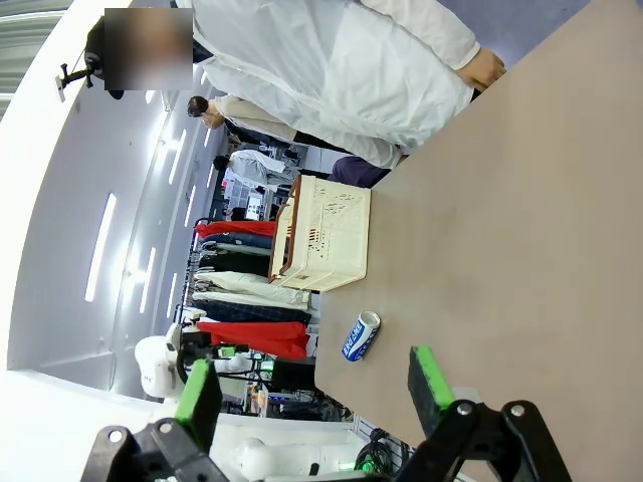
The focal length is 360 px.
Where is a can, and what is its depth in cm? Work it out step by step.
Location: (359, 335)
Opposite edges: (350, 330), (372, 342)
Size in the image = √((372 - 350)² + (342 - 330)²) = 25 px
Real size ≈ 5.8 cm
Depth = focal length × real size / size in the image = 360 × 5.8 / 25 = 83.5 cm
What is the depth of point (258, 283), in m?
2.134
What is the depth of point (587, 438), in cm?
25.4
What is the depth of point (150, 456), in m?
0.083
